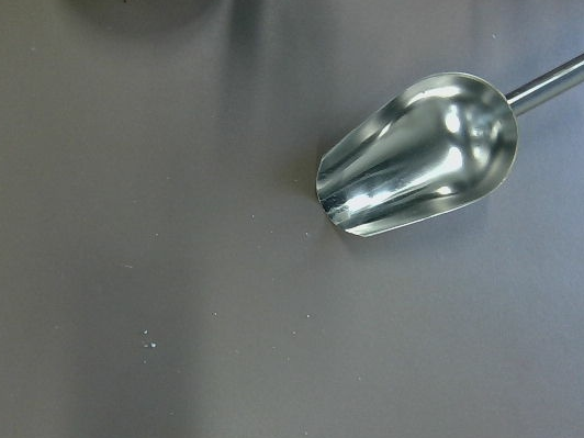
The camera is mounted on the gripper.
Question: What's the depth of the surface at (319, 424) in this frame?
Answer: about 0.380 m

Question: Next, the distance between the surface at (568, 17) and the surface at (319, 424).
Answer: about 0.392 m

Question: Estimate how far the surface at (453, 144) lies from the surface at (425, 48) in the physical scene.
Answer: about 0.093 m

Question: What's the spatial distance between the surface at (248, 395) and the surface at (573, 294)?
Answer: about 0.268 m

Question: What's the z-distance of the surface at (248, 395) from the camera?
Answer: about 0.378 m

Question: What is the depth value of the surface at (425, 48)?
Answer: about 0.423 m

